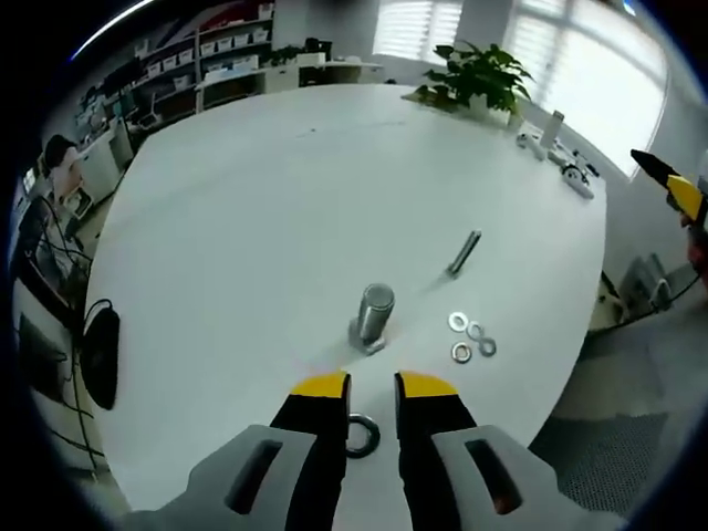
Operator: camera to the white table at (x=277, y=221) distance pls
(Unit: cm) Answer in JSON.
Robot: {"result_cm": 25.2}
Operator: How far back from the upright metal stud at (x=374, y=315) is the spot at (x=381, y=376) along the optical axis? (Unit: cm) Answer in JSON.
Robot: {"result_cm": 3.0}
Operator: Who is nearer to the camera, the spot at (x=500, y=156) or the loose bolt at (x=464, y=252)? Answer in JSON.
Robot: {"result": "loose bolt at (x=464, y=252)"}
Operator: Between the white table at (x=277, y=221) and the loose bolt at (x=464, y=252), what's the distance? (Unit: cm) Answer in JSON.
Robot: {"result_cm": 20.5}
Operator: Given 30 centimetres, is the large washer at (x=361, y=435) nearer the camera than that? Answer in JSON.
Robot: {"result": true}
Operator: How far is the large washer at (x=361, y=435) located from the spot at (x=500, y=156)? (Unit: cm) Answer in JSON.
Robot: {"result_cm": 66.9}
